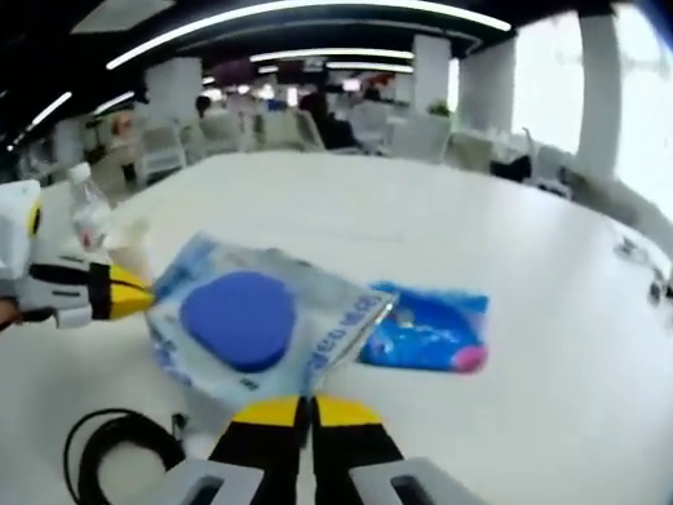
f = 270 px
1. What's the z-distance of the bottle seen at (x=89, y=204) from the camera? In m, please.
0.264 metres
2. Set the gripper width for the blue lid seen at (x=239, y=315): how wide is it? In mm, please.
68 millimetres
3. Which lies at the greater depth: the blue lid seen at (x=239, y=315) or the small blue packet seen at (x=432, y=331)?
The small blue packet
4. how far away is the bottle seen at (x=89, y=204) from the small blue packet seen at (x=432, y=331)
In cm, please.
41.7 centimetres
